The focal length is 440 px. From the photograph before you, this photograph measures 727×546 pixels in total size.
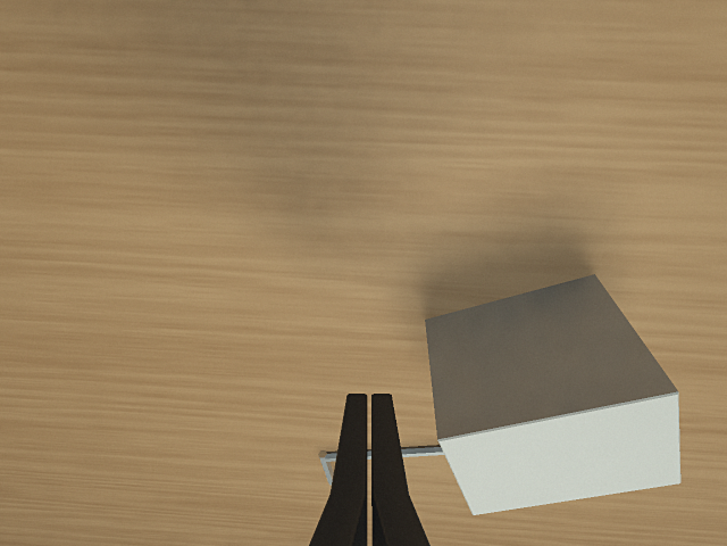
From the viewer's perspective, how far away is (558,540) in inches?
9.49

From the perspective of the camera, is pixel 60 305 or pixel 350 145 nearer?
pixel 350 145

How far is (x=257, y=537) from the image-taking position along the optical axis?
0.255 metres

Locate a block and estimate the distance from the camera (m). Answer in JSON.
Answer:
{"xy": [550, 399], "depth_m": 0.116}

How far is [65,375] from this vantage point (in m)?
0.189

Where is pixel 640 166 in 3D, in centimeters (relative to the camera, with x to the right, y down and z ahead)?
(8.0, -3.1, 12.9)

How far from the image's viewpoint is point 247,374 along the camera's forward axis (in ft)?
0.602

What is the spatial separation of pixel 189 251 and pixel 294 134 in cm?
5.7

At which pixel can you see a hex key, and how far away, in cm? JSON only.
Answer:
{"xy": [407, 453], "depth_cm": 20.1}

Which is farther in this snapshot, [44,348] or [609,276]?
[44,348]

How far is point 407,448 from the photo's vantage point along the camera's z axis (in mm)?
202

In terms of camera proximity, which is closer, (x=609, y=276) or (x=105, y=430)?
(x=609, y=276)

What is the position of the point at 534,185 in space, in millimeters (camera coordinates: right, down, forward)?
(52, -26, 133)

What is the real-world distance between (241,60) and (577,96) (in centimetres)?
9.1

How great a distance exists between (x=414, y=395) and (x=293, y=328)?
2.31 inches

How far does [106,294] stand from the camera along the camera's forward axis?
16.4 centimetres

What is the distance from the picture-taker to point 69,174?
0.456 feet

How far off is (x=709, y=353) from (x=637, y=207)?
2.89 inches

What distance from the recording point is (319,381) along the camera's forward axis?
0.184 meters
